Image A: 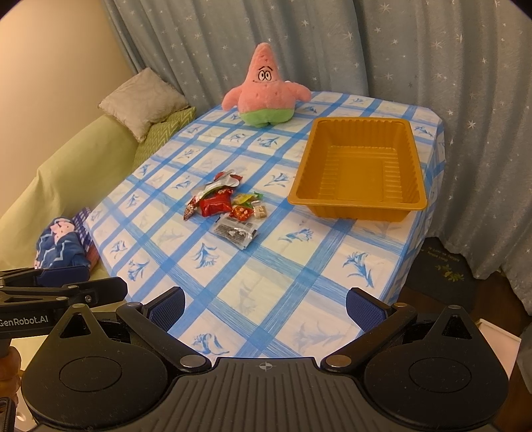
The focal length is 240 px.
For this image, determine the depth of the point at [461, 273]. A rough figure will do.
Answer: ~93 cm
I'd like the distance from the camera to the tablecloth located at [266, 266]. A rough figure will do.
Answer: ~39 cm
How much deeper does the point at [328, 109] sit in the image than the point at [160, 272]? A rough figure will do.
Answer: ~25 cm
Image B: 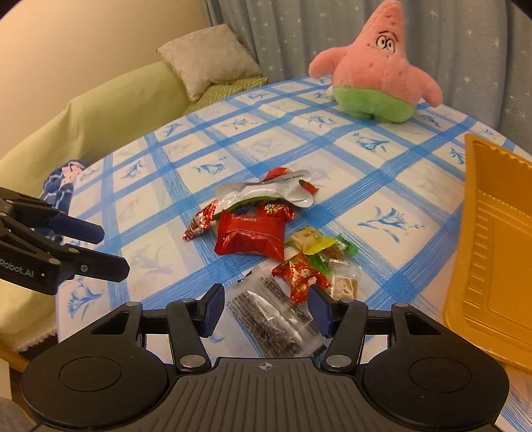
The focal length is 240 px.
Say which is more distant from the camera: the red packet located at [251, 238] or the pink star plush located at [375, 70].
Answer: the pink star plush
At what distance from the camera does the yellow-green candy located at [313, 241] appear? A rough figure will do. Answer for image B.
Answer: ~22 cm
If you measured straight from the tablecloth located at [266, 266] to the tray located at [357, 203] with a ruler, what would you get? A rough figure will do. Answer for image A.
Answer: ~17 cm
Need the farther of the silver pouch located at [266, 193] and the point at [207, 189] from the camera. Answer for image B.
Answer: the point at [207, 189]
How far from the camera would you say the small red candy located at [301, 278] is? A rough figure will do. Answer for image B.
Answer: ~19 cm
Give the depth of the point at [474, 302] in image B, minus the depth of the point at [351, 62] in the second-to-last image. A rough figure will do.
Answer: -48 cm
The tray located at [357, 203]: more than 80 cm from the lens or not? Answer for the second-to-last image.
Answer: no
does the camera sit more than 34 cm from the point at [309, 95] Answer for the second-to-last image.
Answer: yes
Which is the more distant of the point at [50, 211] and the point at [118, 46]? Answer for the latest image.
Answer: the point at [118, 46]
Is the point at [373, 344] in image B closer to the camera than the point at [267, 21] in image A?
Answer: yes
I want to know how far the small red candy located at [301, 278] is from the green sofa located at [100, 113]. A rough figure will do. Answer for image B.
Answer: ~132 cm
